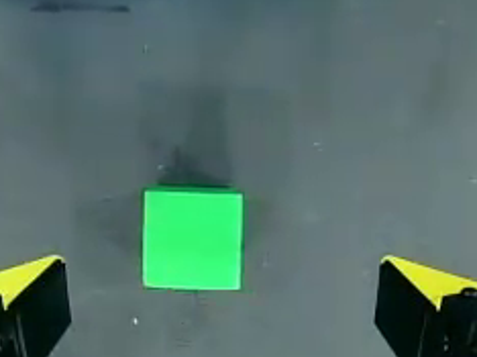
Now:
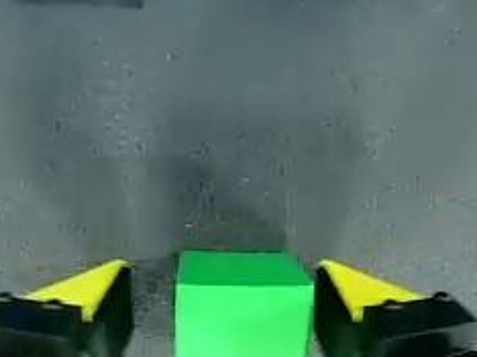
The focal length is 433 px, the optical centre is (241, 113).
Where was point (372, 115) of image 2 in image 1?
[300, 87]
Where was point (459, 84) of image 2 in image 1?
[375, 63]
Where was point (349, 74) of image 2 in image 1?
[281, 57]
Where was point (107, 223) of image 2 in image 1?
[100, 171]
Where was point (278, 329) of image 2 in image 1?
[218, 233]
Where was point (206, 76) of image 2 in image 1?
[174, 61]
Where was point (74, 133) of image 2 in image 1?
[77, 105]
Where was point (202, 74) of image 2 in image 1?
[171, 60]
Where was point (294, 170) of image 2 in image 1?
[240, 129]
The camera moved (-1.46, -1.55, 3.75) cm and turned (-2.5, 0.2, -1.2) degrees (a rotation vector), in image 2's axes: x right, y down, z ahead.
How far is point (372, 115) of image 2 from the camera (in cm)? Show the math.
Match in image 1: (300, 87)
Lens distortion: small
Corrected for the turn = (300, 87) rotated by (2.5, -0.2, 1.2) degrees = (299, 69)
Disparity in x = 299 - 372 = -73 px
Pixels from centre = 299 - 241 = 58 px
Depth = (focal length * move right - pixels from centre * move ahead) / disparity = (433 * (-1.46) - 58 * 3.75) / (-73) = (-632.18 - 217.5) / (-73) = -849.68 / (-73) = 11.6 cm
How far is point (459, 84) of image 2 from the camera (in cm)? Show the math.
Match in image 1: (375, 63)
Lens distortion: too large to triangulate
Depth by eye ≈ 11.4 cm
